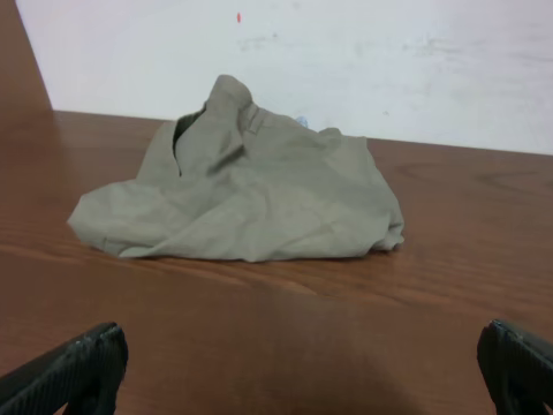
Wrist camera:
I want to know how far pixel x=441, y=383 is from the camera. Pixel x=441, y=383 sits about 252 mm away.
Compute the depth of pixel x=335, y=155 in camera coordinates. Maybe 434 mm.
Which one is deeper in the image, pixel x=433, y=385 or pixel x=499, y=258? Pixel x=499, y=258, I'd say.
depth of pixel x=525, y=382 The depth is 74 mm.
Where along the depth axis is pixel x=310, y=255, counting from the camera? It's about 352 mm away.
i need the depth for pixel x=504, y=83 That's 521 mm.
Quick check: how far is pixel x=335, y=155 from pixel x=525, y=382? My estimate is 374 mm.
